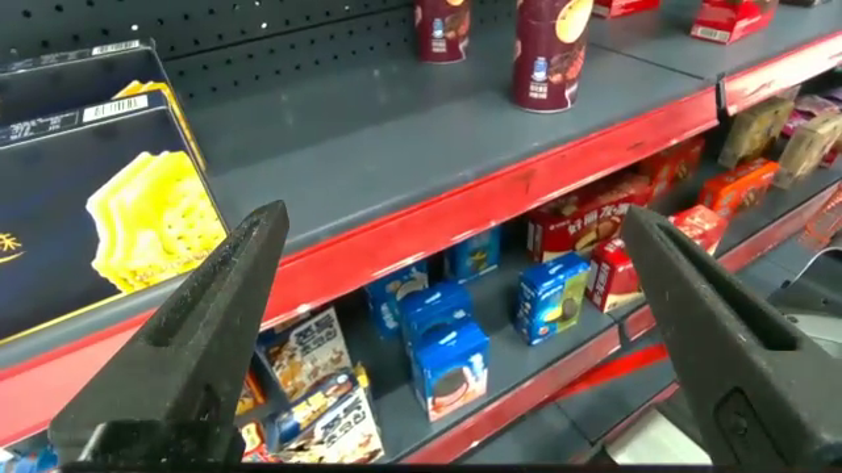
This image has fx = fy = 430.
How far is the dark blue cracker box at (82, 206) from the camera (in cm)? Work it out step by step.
Real size ≈ 10.7 cm
Edge pixels: (48, 118), (117, 297)
Apparent size = sqrt((117 - 48)^2 + (297 - 118)^2) = 192 px
Depth = focal length * real size / apparent size = 430 * 10.7 / 192 = 24.0 cm
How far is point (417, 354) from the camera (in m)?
0.554
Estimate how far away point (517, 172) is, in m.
0.359
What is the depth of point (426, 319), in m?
0.598
